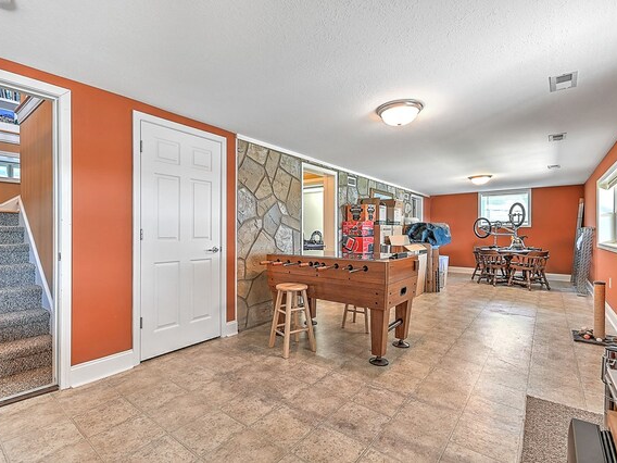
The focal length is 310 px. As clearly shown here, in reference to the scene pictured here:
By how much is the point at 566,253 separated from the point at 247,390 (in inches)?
344

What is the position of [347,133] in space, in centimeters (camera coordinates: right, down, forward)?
(45, -116, 367)

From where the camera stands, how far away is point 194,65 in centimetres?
214

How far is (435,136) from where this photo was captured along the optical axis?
3779 mm

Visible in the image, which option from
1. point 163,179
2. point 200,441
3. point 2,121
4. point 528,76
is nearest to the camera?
point 200,441

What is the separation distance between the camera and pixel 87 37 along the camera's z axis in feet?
5.94

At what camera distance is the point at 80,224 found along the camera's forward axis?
2.37 meters

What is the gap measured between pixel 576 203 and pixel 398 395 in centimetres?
800

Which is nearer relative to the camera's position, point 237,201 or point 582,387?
point 582,387

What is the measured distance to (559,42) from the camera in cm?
192

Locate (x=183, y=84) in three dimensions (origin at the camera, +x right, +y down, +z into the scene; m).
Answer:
(-0.99, -1.16, 2.41)

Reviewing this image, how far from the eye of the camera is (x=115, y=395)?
2203 mm

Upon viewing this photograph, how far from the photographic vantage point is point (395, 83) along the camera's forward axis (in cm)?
243

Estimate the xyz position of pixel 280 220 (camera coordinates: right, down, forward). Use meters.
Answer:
(-0.39, -0.16, 4.28)

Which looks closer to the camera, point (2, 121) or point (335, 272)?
point (335, 272)

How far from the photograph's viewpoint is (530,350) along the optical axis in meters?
3.17

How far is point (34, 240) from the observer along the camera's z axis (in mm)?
3188

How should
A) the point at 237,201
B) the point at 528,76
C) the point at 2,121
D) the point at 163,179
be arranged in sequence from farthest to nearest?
the point at 2,121 → the point at 237,201 → the point at 163,179 → the point at 528,76

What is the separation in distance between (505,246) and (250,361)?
8092mm

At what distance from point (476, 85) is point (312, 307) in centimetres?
281

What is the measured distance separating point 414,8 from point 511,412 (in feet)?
8.20

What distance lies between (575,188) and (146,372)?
9.47 meters

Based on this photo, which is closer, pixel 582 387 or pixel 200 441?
pixel 200 441
